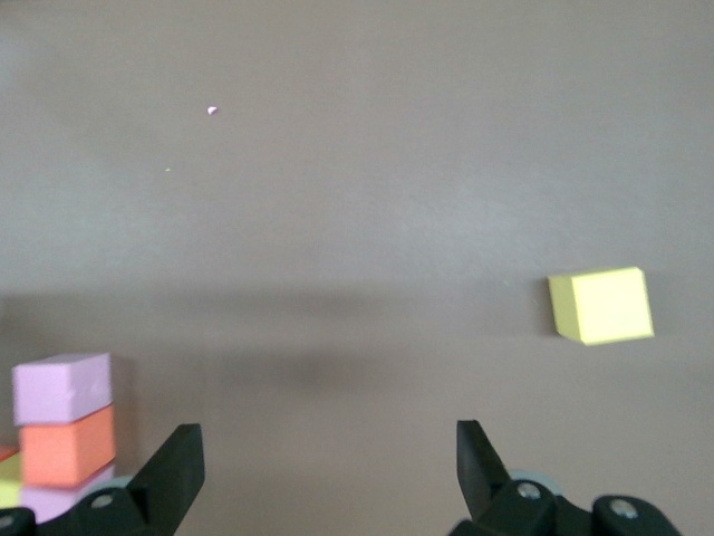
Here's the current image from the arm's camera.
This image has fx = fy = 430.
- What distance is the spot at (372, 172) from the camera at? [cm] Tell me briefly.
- 45.9 centimeters from the camera.
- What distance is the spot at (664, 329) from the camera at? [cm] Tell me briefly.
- 43.2 centimeters from the camera.
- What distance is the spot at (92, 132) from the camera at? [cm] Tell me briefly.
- 49.1 centimeters from the camera.
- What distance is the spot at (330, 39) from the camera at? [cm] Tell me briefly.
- 46.0 centimeters from the camera.
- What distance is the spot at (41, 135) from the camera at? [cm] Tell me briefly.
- 49.8 centimeters from the camera.
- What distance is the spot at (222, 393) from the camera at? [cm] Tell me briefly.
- 48.2 centimeters from the camera.
